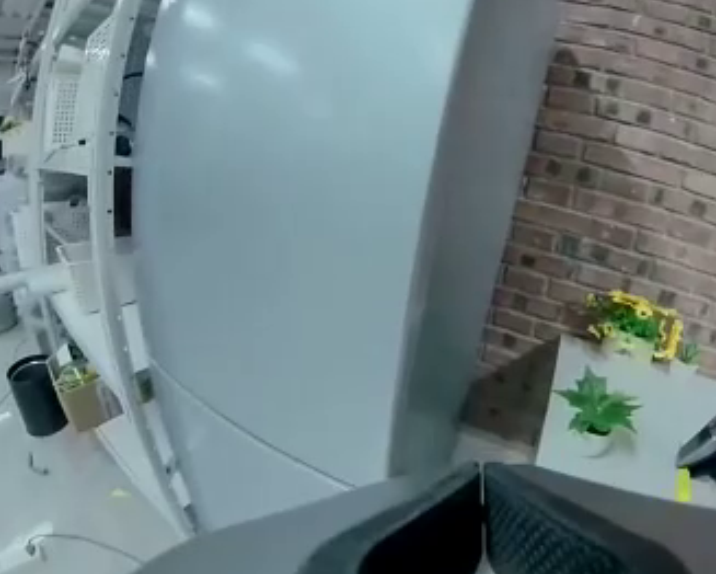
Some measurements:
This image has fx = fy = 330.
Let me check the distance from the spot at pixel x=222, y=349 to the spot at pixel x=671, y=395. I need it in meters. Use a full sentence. The real-world distance between the spot at pixel x=222, y=349 and the spot at pixel x=671, y=395 is approximately 0.80 m.
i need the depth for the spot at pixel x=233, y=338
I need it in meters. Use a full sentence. The range from the camera to the spot at pixel x=233, y=338 is 0.41 m.
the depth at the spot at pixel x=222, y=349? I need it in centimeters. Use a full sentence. Measured from the camera, the spot at pixel x=222, y=349 is 43 cm away.
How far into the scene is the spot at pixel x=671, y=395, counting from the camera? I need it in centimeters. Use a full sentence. The camera sees the spot at pixel x=671, y=395 at a depth of 44 cm.
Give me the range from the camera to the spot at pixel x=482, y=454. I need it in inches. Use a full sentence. In this image, the depth of the spot at pixel x=482, y=454 is roughly 36 in.
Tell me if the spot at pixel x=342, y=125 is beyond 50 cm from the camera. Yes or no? No.
